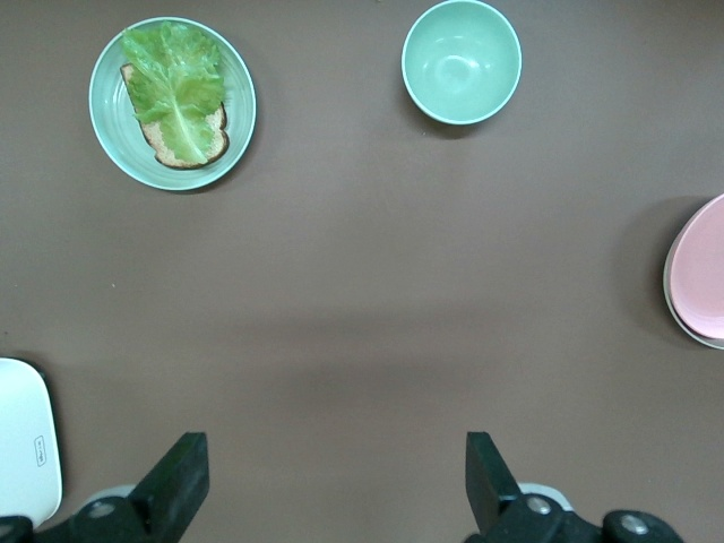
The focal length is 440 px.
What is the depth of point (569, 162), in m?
0.552
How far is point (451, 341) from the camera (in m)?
0.581
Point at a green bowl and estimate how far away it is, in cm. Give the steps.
Pixel: (460, 51)
Edge pixels: (402, 62), (520, 62)
Apparent span = 520 - 402 = 118 px
Actual span ≈ 13.5 cm
Distance from the camera = focal length * actual span / apparent span = 440 * 13.5 / 118 = 50.3 cm
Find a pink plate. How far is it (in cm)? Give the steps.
Pixel: (697, 263)
Edge pixels: (696, 214), (696, 332)
Apparent span = 332 - 214 = 118 px
Actual span ≈ 15.1 cm
Distance from the camera = focal length * actual span / apparent span = 440 * 15.1 / 118 = 56.3 cm
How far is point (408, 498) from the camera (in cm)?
61.0
